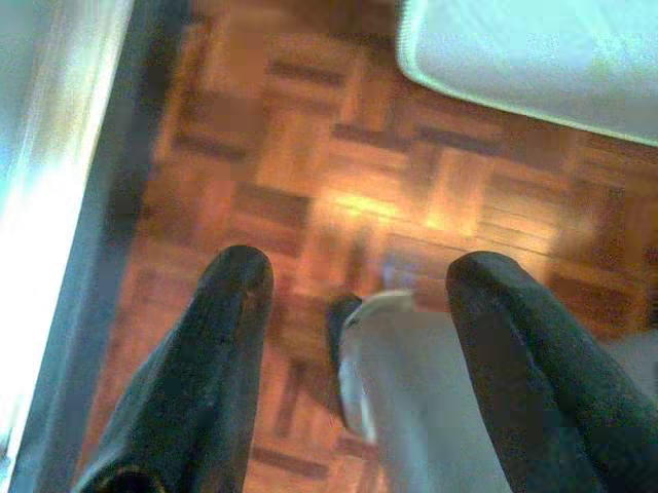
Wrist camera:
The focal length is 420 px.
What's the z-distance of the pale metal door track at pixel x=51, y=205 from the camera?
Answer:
Estimated at 18.7 inches.
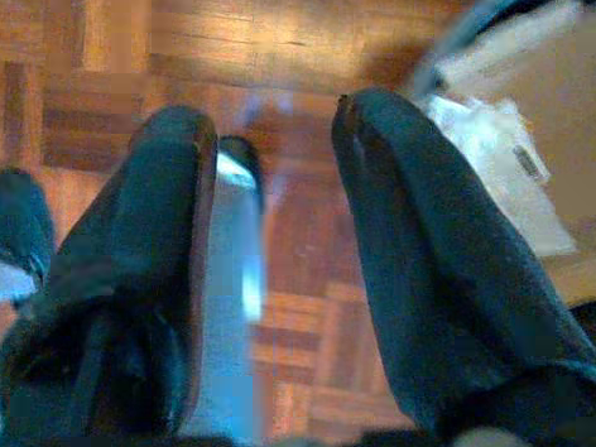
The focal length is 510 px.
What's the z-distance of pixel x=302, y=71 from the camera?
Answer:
Estimated at 24.1 inches.
